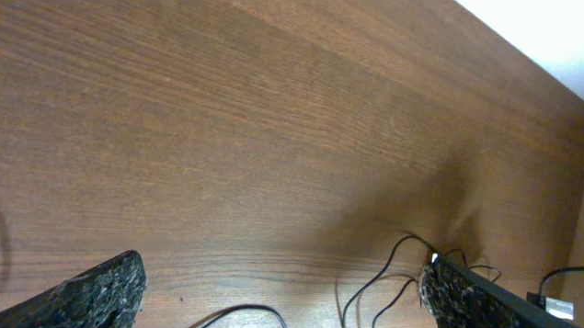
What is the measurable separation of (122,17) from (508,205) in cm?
66.7

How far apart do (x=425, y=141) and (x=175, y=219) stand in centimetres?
34.9

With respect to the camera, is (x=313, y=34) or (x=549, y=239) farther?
(x=549, y=239)

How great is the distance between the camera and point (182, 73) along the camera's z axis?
0.875 ft

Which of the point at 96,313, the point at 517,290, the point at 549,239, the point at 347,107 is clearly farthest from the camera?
the point at 549,239

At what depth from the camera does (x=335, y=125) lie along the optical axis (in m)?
0.352

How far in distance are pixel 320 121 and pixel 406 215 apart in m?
0.199

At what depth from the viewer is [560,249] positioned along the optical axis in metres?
0.702

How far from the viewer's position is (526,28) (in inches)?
18.41

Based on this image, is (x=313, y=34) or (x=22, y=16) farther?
(x=313, y=34)

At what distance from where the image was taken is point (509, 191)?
22.02 inches

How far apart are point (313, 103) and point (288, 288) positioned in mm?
214

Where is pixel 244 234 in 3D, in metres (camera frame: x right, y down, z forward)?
(-0.050, 0.074, 0.311)

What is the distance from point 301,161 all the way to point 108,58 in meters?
0.202

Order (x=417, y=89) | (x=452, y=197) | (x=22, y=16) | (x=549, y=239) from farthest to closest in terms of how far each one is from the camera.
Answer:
(x=549, y=239), (x=452, y=197), (x=417, y=89), (x=22, y=16)

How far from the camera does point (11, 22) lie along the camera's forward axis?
21.0cm

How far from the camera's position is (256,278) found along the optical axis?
32.3 cm

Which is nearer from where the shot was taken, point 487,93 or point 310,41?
point 310,41

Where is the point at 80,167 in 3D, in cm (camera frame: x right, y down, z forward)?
(-17.0, 0.3, 23.8)

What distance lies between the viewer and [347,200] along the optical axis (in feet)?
1.222

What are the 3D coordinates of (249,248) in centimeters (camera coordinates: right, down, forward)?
(-4.5, 9.0, 31.6)

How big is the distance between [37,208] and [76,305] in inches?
8.67

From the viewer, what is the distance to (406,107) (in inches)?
15.94
